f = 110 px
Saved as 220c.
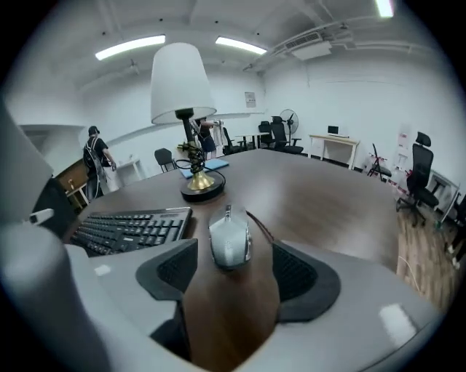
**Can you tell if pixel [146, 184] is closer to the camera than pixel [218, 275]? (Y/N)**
N

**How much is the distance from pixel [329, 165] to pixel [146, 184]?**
about 33.5 inches

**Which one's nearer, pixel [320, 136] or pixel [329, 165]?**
pixel [329, 165]

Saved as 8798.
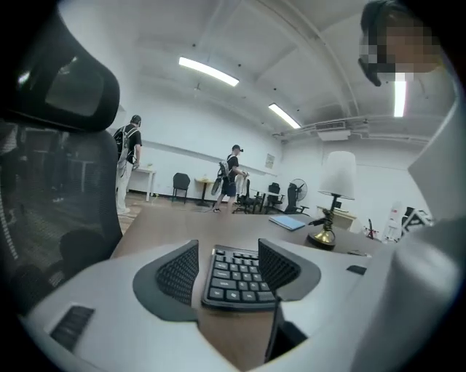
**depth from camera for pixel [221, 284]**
about 6.0 inches

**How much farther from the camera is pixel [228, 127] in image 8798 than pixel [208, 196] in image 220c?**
129.4 inches

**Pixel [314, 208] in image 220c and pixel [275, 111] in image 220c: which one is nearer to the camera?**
pixel [314, 208] in image 220c

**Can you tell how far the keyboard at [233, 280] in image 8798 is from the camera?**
about 6.5 inches

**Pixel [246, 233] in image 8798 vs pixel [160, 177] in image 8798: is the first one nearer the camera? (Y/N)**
Y

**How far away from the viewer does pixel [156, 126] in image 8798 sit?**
about 102.2 inches

